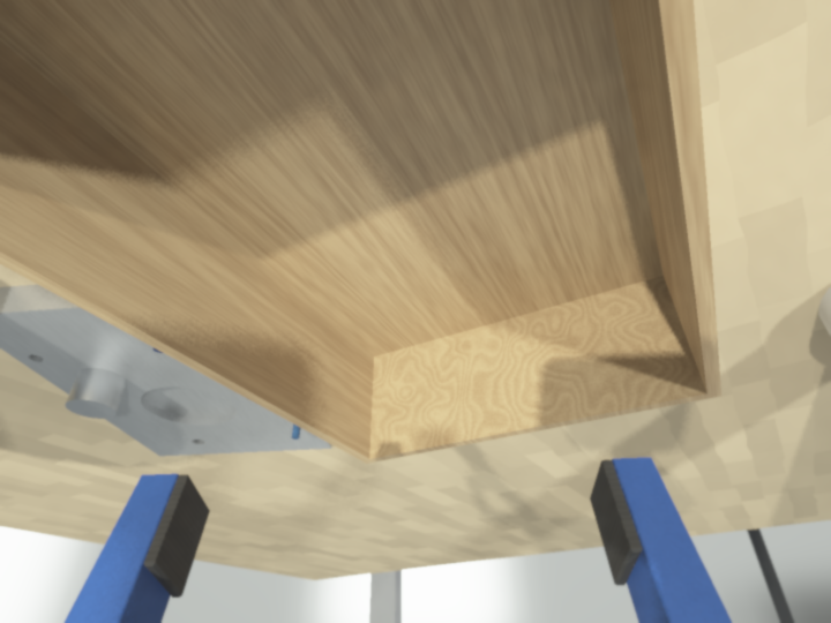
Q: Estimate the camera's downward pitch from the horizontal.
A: Roughly 35°
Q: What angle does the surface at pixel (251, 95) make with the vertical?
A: Roughly 90°
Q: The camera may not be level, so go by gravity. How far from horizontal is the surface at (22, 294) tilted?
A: Roughly 90°
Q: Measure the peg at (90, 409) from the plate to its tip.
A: Roughly 18 millimeters
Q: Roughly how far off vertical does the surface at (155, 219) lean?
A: Roughly 0°
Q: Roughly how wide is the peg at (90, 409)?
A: Roughly 23 millimeters
